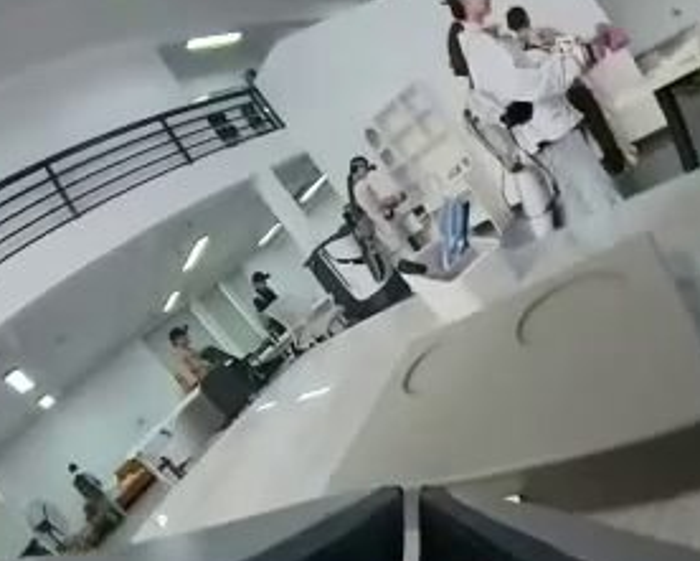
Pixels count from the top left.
(1) What is the distance between the camera and the spot at (615, 303)?
Solution: 0.201 m
(2) For this image, determine the depth of the spot at (155, 39).
Solution: 4.727 m
(3) How far from the drawer located at (627, 473) is the spot at (178, 3)?
Solution: 6.827 m
(4) Less than 0.3 m from the camera: is that where the drawer located at (627, 473) is?
Solution: yes
(5) I want to know how far the spot at (178, 3) is from the camera.
Solution: 4.875 m
